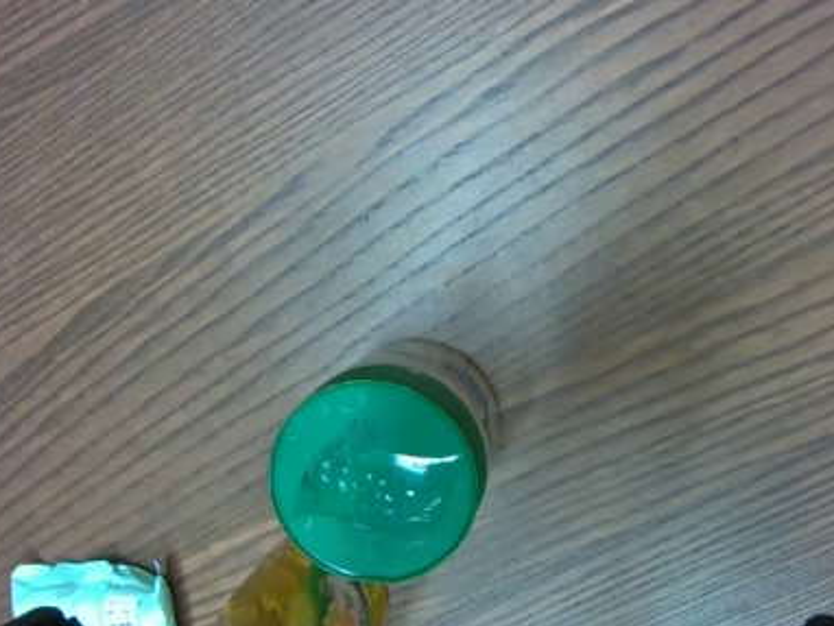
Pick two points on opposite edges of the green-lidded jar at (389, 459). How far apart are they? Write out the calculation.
True size ≈ 6.1 cm
Edge pixels: (318, 388), (463, 533)
Size in pixels = √((463 − 318)² + (533 − 388)²) = 205 px
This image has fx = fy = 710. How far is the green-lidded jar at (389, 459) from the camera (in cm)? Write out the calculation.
Depth = focal length × true size / size in pixels = 710 × 6.1 / 205 = 21.1 cm
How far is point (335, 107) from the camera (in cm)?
27.3
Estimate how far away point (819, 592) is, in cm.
28.8
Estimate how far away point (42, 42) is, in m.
0.282
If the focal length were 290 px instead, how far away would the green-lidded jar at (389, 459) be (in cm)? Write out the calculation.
Depth = focal length × true size / size in pixels = 290 × 6.1 / 205 = 8.6 cm
